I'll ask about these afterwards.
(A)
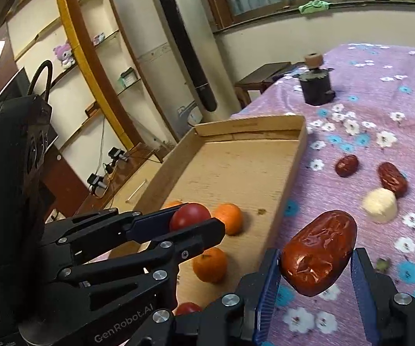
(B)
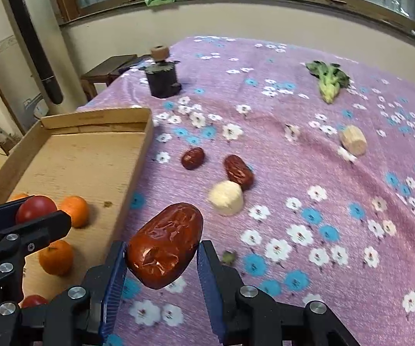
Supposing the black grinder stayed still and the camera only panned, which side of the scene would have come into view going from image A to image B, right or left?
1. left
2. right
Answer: 2. right
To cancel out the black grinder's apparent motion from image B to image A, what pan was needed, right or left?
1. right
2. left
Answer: 1. right
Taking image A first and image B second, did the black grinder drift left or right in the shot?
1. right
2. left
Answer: 2. left
